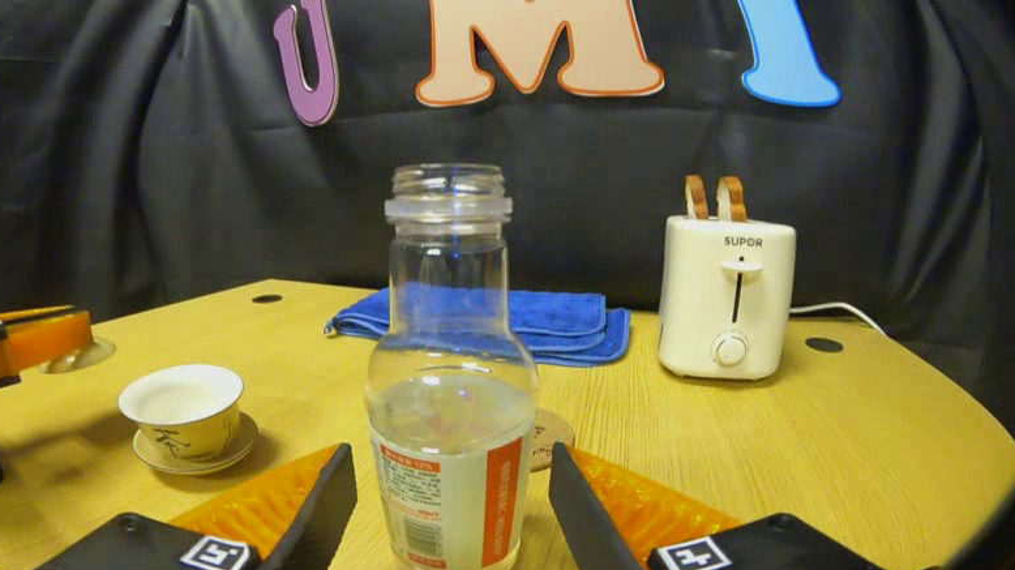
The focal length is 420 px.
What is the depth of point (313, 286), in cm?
72.8
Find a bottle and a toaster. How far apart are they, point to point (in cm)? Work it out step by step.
Bottle: pixel (449, 405), depth ≈ 10.1 cm
Toaster: pixel (726, 294), depth ≈ 28.7 cm
Offset in the image plane ≈ 21.6 cm
Depth offset = 28.7 - 10.1 = 18.6 cm
Straight-line distance = √(offset in the image plane² + depth offset²) = √(21.6² + 18.6²) = 28.5 cm
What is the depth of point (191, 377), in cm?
23.1
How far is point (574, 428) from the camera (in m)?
0.263
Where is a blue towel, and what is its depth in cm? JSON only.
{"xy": [540, 320], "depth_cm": 43.6}
